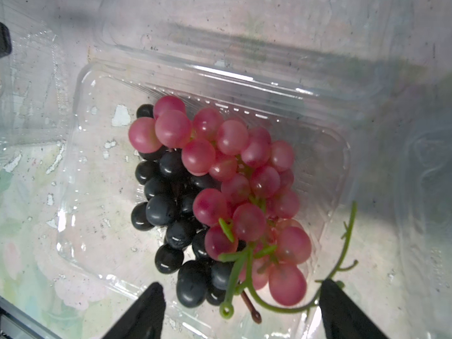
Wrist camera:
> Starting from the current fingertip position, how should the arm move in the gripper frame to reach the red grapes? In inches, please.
left by 0.2, up by 1.0, forward by 1.8
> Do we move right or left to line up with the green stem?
right
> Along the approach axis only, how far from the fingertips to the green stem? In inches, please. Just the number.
2.1
